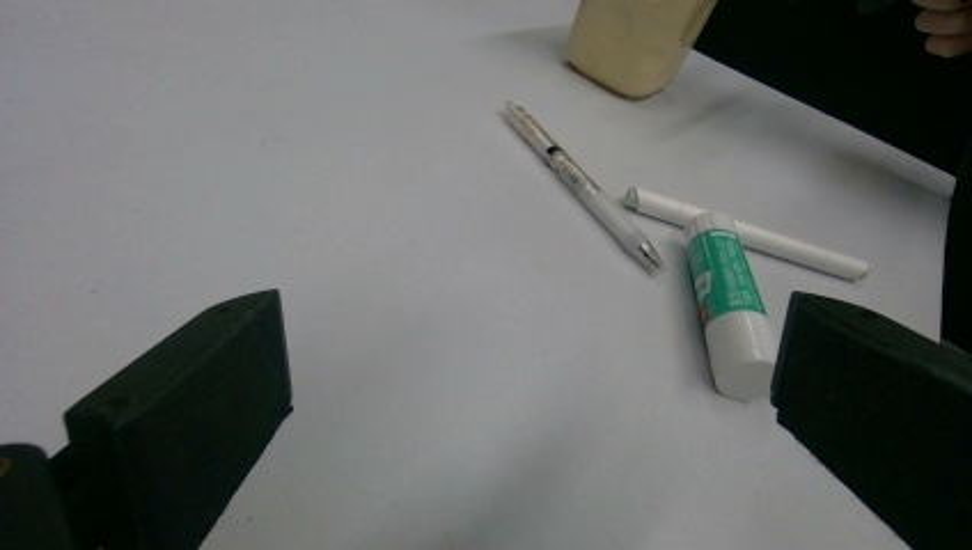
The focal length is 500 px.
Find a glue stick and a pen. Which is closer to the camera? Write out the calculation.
Glue stick: at (741, 340), depth ≈ 19.0 cm
Pen: at (608, 211), depth ≈ 25.4 cm
Comparison: 19.0 < 25.4
Closer: glue stick
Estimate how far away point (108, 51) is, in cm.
25.6
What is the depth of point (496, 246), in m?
0.23
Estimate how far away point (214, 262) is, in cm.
18.0
